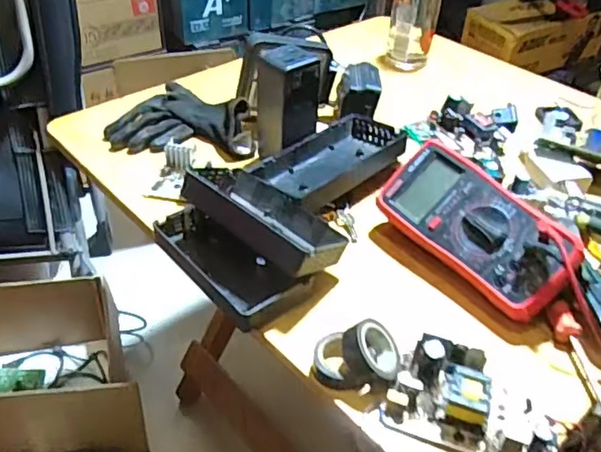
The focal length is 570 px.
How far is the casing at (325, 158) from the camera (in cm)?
63.4
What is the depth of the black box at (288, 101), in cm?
64.1
